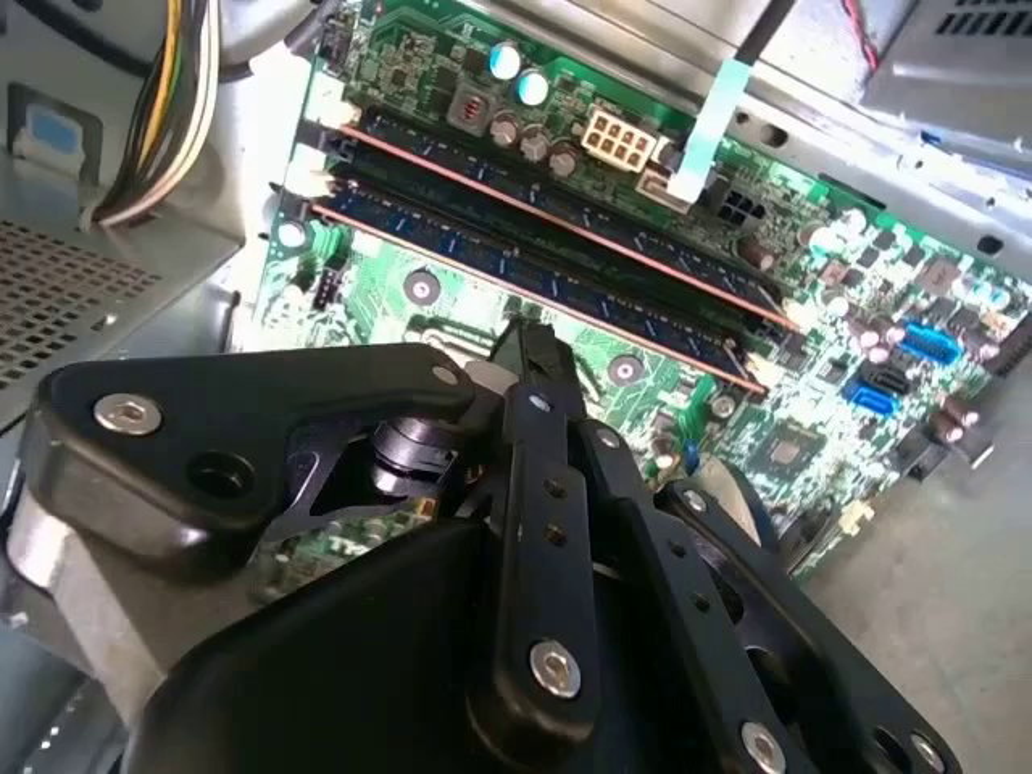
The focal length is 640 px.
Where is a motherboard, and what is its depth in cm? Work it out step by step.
Location: (768, 326)
Edges: (294, 148), (988, 437)
Size in the image = sqrt((988 - 294)^2 + (437 - 148)^2) = 752 px
Actual size ≈ 24.5 cm
Depth = focal length * actual size / size in the image = 640 * 24.5 / 752 = 20.9 cm
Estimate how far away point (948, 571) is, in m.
0.216
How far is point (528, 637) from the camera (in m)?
0.064
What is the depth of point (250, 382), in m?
0.084
